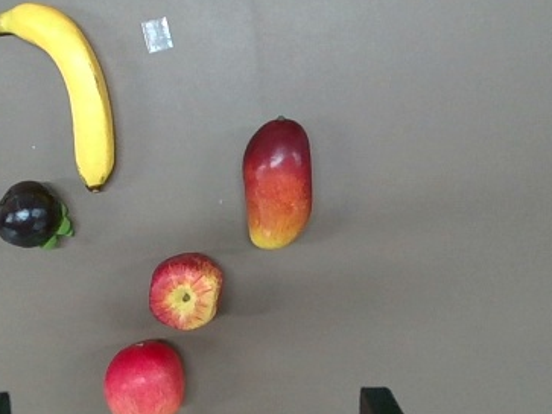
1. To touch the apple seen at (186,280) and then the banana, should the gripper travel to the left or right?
left
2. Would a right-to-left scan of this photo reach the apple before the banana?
yes
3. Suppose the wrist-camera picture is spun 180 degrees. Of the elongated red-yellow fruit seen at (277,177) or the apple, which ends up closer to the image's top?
the apple
